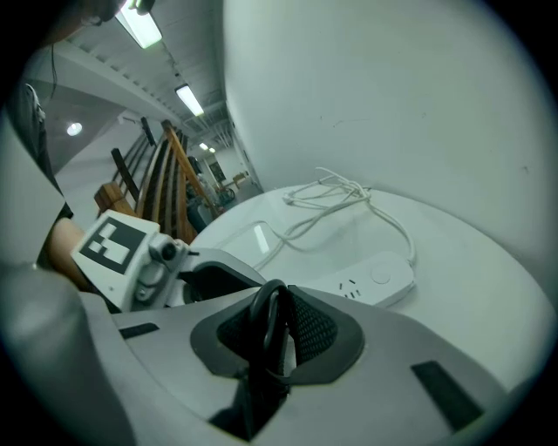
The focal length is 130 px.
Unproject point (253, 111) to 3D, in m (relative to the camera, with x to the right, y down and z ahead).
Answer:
(-0.227, -0.990, 0.957)

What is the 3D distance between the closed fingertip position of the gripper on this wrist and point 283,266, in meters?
0.12

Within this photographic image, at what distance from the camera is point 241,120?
157.0 cm

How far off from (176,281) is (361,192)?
355 millimetres

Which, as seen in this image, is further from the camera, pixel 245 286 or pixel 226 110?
pixel 226 110

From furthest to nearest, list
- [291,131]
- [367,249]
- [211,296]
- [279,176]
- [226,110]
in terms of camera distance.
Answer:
[226,110] > [279,176] > [291,131] > [367,249] > [211,296]

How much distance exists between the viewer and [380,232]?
196 mm

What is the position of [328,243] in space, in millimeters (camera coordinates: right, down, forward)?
(89, 40, 226)

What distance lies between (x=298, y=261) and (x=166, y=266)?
18.9 cm

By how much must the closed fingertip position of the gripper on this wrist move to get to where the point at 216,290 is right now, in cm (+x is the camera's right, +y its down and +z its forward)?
(-6.8, 3.1, 3.3)

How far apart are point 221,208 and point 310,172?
296.8cm

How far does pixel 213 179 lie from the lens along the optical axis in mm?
3627

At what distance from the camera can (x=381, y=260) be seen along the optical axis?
0.13 meters

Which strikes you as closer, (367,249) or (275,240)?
(367,249)

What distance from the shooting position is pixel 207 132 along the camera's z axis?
3.12 m

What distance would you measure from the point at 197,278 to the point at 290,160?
82.4 cm

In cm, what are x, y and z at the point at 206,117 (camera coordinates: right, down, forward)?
(-176.9, -255.3, 245.1)

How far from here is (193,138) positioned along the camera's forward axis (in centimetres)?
305.8

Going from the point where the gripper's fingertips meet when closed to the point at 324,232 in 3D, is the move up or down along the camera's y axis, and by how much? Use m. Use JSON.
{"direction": "up", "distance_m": 0.032}

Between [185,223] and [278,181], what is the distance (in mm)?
1419

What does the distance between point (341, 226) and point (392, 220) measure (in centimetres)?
10.2

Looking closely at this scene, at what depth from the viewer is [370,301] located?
10.3 centimetres

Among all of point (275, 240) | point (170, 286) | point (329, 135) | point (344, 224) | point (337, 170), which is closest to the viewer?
point (170, 286)

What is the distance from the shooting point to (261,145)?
49.07 inches

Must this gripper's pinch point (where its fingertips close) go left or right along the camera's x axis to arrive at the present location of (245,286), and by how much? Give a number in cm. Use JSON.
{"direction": "left", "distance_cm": 2.9}

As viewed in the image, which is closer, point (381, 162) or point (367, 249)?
point (367, 249)

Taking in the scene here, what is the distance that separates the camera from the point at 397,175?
23.3 centimetres
